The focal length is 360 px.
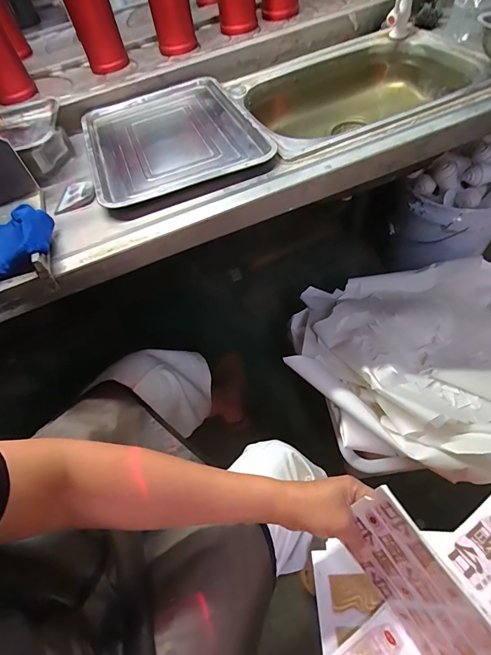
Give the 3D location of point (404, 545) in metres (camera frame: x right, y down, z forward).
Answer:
(0.142, 0.195, 0.326)

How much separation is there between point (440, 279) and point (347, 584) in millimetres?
729

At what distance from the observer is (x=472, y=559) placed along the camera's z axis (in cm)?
42.9

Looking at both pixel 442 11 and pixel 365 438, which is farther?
pixel 442 11

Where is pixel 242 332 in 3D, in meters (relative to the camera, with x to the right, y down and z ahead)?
(-0.011, 0.017, 1.326)

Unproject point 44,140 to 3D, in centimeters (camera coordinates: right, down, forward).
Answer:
(-33.8, -31.5, 61.1)

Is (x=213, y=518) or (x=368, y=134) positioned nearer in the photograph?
(x=213, y=518)

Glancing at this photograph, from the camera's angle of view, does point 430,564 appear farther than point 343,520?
No

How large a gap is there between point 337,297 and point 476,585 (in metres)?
0.622

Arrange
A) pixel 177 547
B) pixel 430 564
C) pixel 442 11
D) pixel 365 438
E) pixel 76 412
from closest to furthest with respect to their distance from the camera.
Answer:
pixel 430 564, pixel 177 547, pixel 76 412, pixel 365 438, pixel 442 11

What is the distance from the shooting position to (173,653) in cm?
34.5

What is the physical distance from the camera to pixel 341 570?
17.65 inches

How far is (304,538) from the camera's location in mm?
485

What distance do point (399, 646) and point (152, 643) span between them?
26.5 centimetres

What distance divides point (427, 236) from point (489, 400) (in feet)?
1.591

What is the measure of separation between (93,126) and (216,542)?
2.612 ft

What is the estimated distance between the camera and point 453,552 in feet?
1.429

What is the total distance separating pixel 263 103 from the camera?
0.798 m

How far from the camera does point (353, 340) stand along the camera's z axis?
2.430ft

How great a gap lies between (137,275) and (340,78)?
74.6 cm

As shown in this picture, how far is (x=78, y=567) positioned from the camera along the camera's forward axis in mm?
370

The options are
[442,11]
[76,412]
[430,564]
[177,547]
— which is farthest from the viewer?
[442,11]

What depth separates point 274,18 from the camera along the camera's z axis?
2.882 ft
